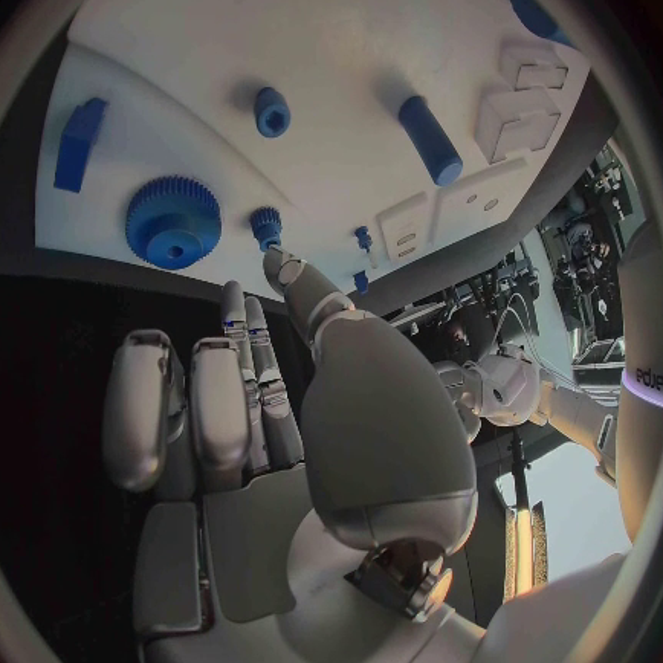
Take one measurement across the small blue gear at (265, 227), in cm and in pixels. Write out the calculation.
Real span ≈ 2.0 cm
Edges: (252, 232), (280, 223)
Span in the image = √((280 - 252)² + (232 - 223)²) = 29 px
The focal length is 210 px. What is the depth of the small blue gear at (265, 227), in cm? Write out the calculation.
Distance from the camera = focal length × real span / span in the image = 210 × 2.0 / 29 = 14.5 cm
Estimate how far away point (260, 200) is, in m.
0.125
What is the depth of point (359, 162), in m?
0.111
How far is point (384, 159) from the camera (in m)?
0.111
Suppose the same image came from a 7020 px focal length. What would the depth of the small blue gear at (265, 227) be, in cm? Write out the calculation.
Distance from the camera = focal length × real span / span in the image = 7020 × 2.0 / 29 = 484.1 cm
